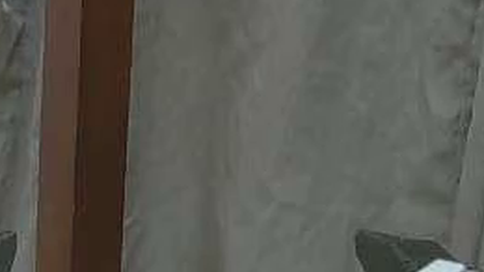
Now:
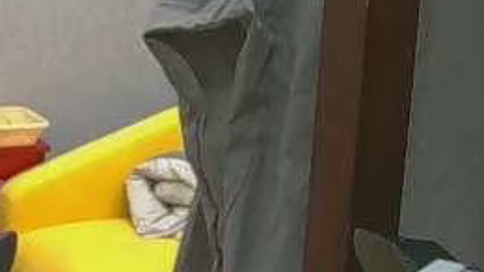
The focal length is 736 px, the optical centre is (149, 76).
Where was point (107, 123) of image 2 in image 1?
out of view
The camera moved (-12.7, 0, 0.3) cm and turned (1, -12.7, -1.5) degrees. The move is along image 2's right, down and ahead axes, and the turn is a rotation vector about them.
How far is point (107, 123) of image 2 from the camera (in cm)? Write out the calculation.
In image 1: out of view, so can't triangulate
Depth by eye ≈ 221.0 cm
